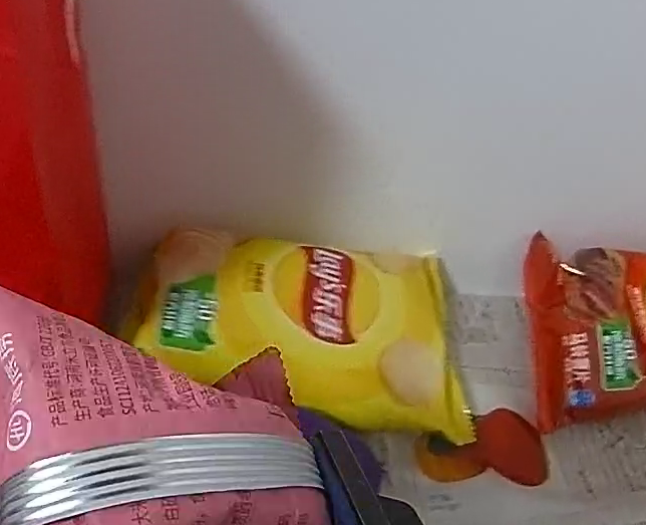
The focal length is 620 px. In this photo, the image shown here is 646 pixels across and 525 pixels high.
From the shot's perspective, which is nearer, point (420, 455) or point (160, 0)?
point (160, 0)

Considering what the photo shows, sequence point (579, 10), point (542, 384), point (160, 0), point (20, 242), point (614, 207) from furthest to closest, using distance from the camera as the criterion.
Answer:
1. point (614, 207)
2. point (542, 384)
3. point (579, 10)
4. point (160, 0)
5. point (20, 242)

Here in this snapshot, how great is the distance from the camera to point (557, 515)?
29.6 cm

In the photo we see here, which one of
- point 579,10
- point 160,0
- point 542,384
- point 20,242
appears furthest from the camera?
point 542,384

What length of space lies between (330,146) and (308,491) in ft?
0.86

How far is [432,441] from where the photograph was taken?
0.32m

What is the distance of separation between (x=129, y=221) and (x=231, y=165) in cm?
6.9

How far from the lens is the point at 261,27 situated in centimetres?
28.7

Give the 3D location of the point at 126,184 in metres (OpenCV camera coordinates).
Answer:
(-0.108, -0.044, 0.332)

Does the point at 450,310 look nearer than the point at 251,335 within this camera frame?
No

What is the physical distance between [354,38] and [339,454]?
243 mm

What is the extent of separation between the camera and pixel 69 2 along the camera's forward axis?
231mm

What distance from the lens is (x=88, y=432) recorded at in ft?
0.26

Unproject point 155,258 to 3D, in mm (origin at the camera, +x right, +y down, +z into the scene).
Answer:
(-91, -2, 331)

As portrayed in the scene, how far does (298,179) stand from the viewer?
347 mm

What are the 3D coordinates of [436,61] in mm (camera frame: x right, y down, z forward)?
(64, -104, 312)

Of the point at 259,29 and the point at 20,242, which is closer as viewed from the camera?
the point at 20,242

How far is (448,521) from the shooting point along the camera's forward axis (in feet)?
0.93

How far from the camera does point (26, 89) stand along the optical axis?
0.17 m

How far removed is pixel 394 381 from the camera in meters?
0.31

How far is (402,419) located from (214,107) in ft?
0.61

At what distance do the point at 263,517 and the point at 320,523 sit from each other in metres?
0.01

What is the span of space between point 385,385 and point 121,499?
242 millimetres
